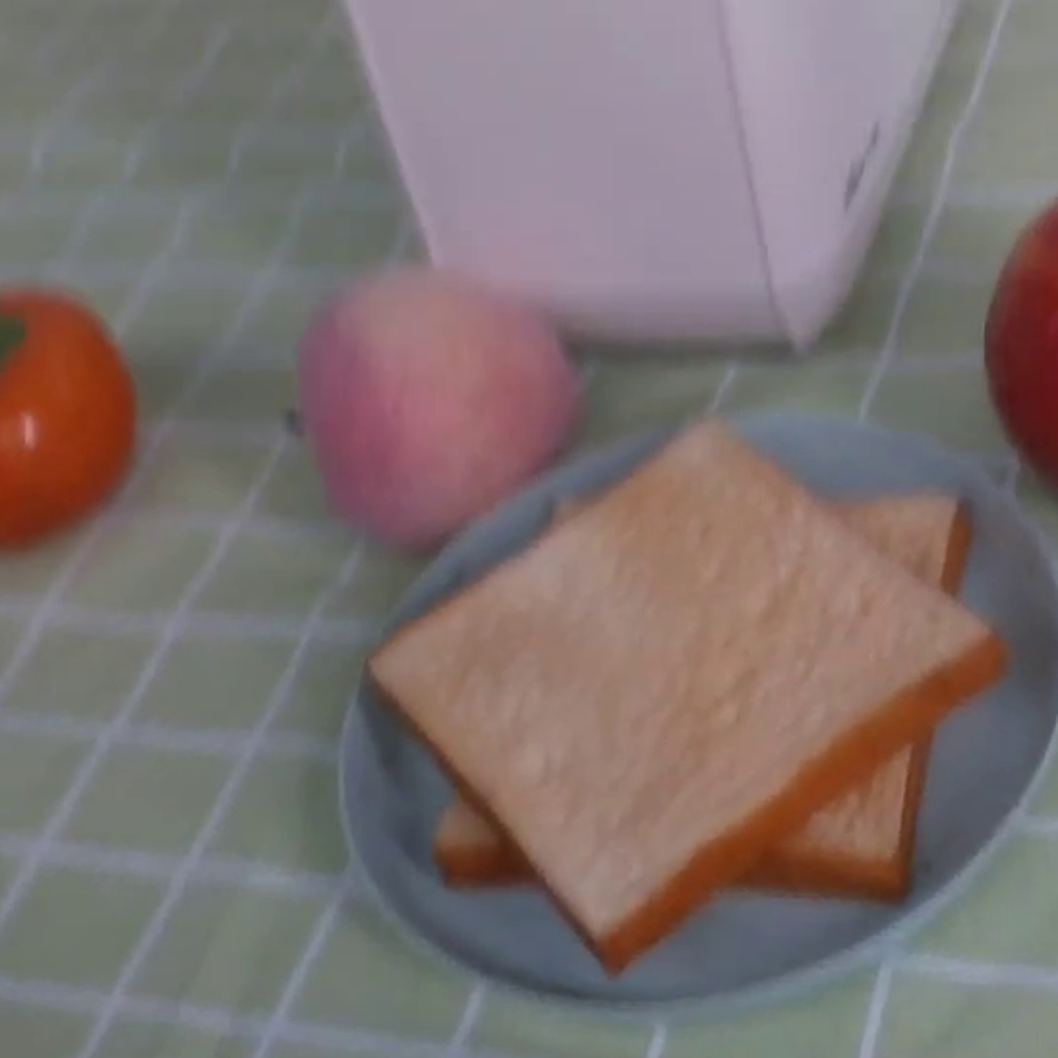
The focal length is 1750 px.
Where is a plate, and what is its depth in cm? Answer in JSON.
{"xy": [764, 946], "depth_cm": 40.2}
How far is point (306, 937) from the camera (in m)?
0.441
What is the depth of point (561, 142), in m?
0.471
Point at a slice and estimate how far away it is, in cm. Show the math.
Pixel: (679, 675)
Edges: (488, 817), (856, 533)
Apparent span = √((856 − 488)² + (817 − 533)²) = 465 px
Physical span ≈ 11.3 cm
Depth = focal length × physical span / apparent span = 1750 × 11.3 / 465 = 42.5 cm
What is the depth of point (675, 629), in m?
0.425
